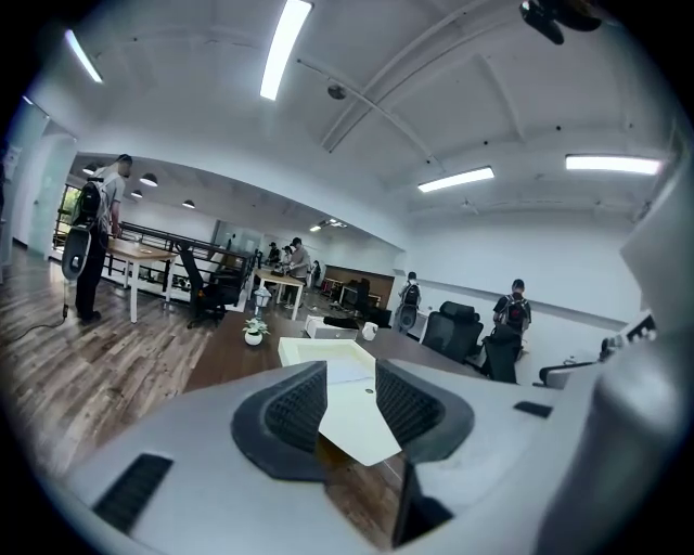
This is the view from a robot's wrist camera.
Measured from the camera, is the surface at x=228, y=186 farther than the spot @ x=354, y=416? Yes.
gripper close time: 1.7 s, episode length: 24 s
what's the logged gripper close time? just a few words 1.7 s
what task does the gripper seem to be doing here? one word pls Grasping
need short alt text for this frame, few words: Gripper over a desk in an open office
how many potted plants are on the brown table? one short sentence There is one potted plant on the table.
